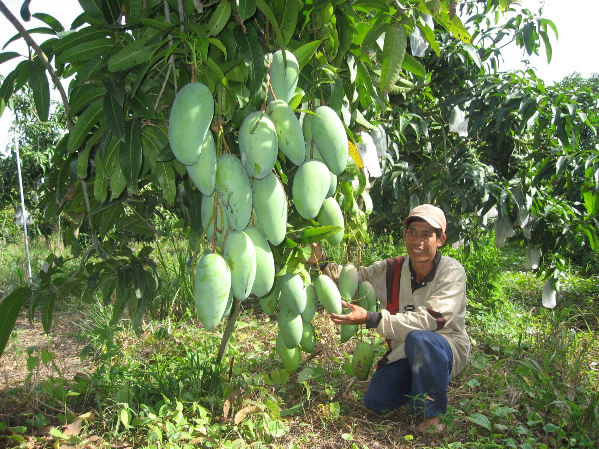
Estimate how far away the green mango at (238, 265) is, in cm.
81.8
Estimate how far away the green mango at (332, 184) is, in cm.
107.4
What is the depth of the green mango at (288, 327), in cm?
132.9
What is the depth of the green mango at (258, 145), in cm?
81.2
